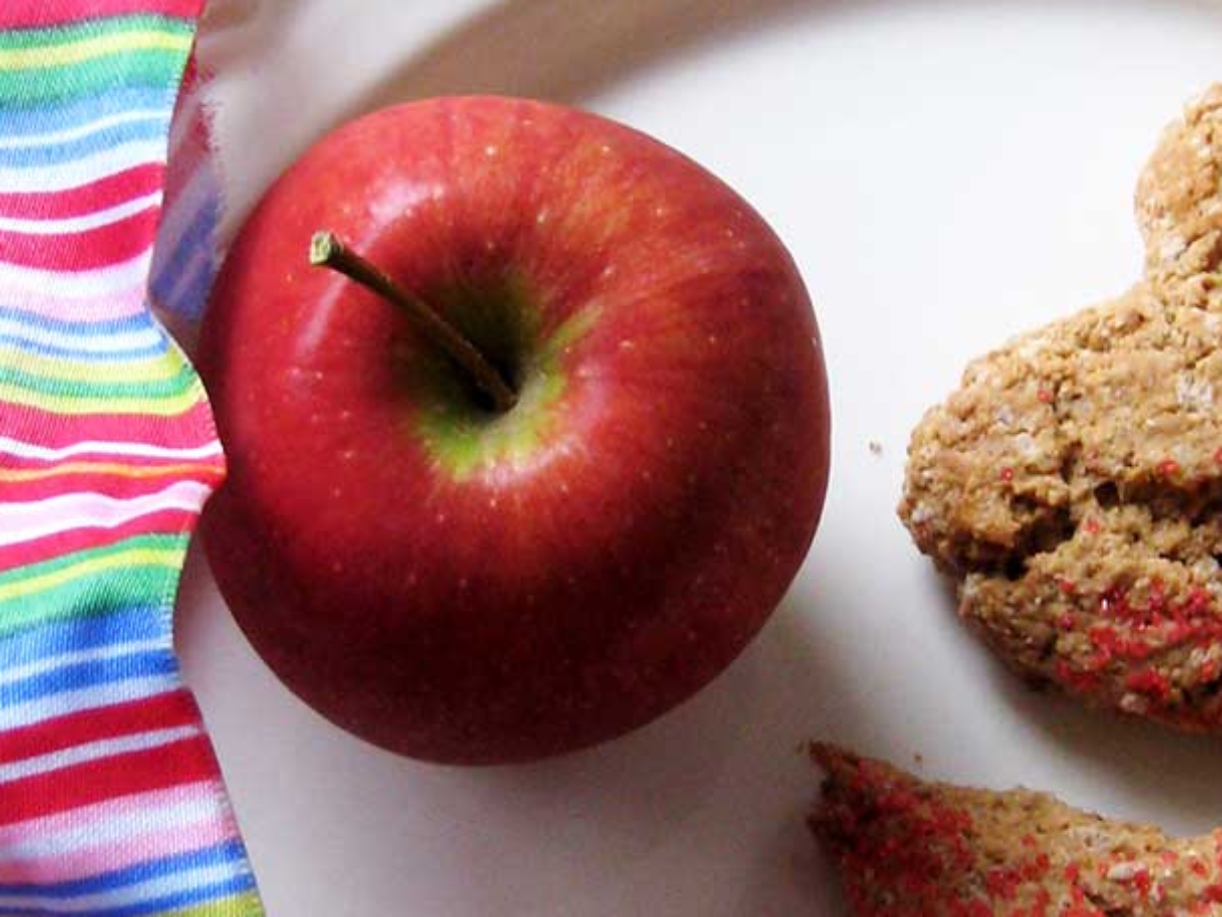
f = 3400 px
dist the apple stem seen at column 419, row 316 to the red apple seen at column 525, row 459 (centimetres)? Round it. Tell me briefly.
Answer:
Straight line: 2cm.
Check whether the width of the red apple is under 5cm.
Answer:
No.
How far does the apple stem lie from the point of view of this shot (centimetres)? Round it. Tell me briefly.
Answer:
The apple stem sits about 34cm away.
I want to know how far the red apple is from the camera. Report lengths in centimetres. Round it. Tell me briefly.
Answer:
I'd say 34cm.
